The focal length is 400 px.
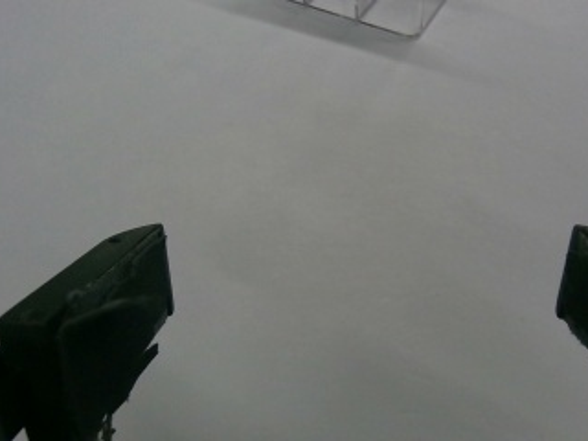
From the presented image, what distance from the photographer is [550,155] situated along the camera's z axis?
19.7 cm

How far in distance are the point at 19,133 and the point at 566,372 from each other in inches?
12.88

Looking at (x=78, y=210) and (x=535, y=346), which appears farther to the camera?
(x=78, y=210)

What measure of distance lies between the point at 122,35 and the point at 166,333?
22.3cm

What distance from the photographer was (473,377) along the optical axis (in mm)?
158

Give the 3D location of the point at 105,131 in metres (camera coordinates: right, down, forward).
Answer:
(-0.115, -0.055, 0.254)

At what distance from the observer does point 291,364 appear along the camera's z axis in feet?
0.569

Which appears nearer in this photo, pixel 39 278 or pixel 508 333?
pixel 508 333

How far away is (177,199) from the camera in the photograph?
0.222 meters

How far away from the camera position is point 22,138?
26.3 centimetres

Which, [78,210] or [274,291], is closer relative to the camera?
[274,291]

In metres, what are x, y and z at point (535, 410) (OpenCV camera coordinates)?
(0.095, 0.075, 0.149)

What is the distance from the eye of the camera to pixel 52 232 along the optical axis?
226 millimetres

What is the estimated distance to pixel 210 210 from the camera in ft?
0.707

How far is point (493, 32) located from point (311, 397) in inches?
9.37

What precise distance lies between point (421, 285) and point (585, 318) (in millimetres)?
102

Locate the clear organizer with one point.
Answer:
(368, 13)

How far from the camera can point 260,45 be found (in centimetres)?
26.8
